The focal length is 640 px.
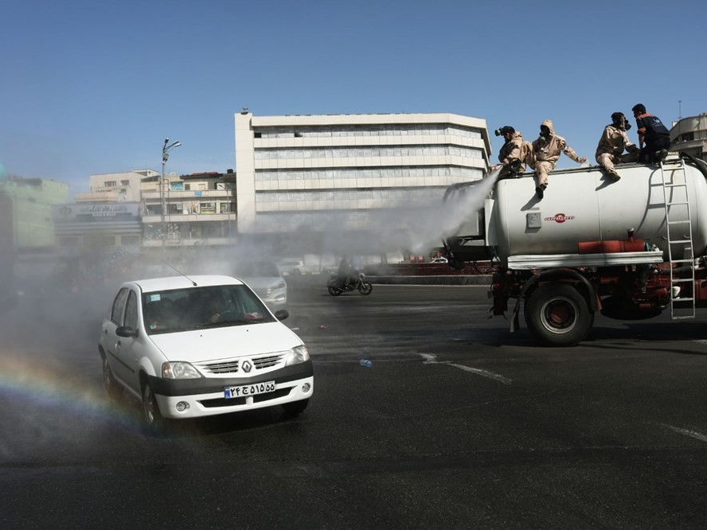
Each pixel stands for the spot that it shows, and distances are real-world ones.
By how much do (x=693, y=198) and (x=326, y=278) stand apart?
60.7 feet

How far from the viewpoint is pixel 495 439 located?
18.6 feet

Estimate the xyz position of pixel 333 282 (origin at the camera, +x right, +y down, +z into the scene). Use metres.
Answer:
(-0.87, 0.79, 28.22)

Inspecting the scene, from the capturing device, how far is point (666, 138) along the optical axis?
11.0 metres

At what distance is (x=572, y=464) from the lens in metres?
4.90

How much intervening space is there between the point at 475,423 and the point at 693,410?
7.52ft

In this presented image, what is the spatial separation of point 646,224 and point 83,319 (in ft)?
51.0

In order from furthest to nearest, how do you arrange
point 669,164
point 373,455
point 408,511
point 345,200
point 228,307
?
1. point 345,200
2. point 669,164
3. point 228,307
4. point 373,455
5. point 408,511

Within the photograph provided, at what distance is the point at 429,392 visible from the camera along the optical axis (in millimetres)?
7823

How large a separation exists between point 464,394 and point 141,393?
12.1 ft

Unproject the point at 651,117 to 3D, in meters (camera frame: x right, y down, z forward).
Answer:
(5.27, -2.61, 11.27)

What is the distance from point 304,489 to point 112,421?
3.24 meters

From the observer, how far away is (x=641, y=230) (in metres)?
11.1

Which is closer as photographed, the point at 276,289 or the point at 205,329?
the point at 205,329

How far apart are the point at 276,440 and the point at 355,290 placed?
23814mm

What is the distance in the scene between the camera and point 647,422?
6.10 meters

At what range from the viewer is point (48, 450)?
5.85 m

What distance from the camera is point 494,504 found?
4132 millimetres

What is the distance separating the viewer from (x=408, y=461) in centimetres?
513

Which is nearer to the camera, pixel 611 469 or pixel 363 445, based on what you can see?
pixel 611 469

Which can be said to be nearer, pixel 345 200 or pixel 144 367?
pixel 144 367

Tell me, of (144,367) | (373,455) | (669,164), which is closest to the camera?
(373,455)

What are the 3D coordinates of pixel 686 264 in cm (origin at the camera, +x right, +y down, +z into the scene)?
(579, -1, 1107)
